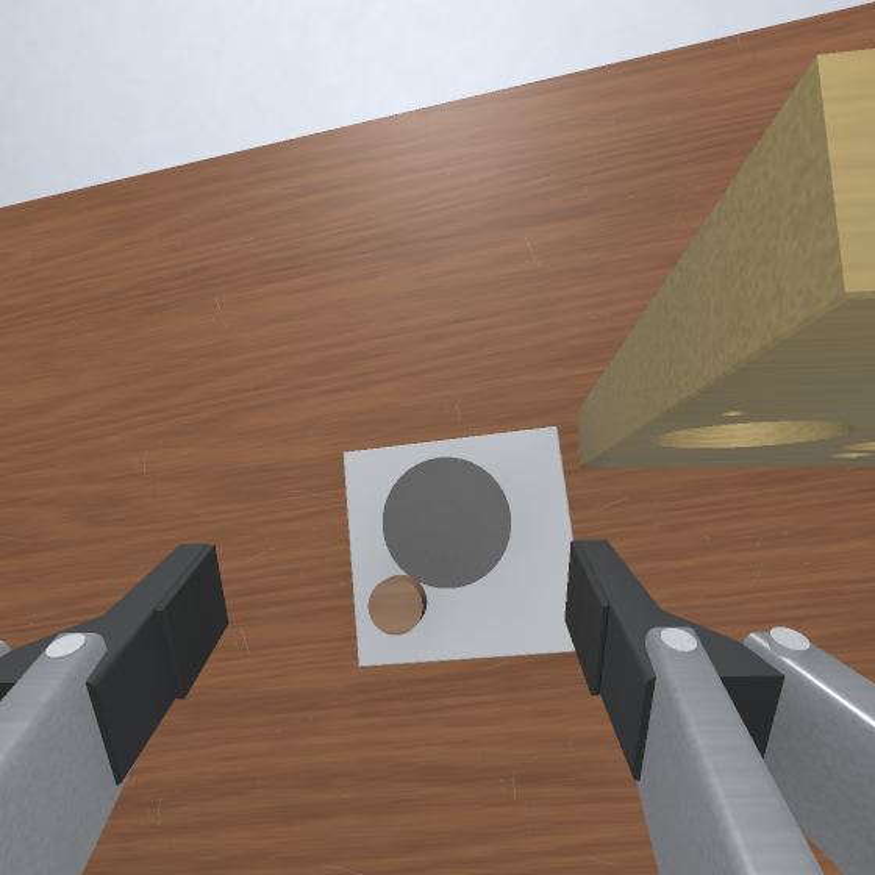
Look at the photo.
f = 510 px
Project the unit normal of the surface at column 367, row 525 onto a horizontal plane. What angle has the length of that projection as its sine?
roughly 0 deg
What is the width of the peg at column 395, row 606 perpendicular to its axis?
roughly 21 mm
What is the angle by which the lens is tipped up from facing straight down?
roughly 12 deg
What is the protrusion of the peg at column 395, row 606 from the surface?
roughly 11 mm
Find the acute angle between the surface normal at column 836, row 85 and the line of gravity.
roughly 0 deg
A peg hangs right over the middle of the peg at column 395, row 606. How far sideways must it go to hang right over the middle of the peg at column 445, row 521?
roughly 42 mm
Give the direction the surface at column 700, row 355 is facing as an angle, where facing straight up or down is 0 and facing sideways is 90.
roughly 90 deg
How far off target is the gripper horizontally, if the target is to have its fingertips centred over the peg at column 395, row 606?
roughly 29 mm
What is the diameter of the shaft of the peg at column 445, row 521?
roughly 36 mm
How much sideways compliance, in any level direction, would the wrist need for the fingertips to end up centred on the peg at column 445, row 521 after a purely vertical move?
roughly 13 mm
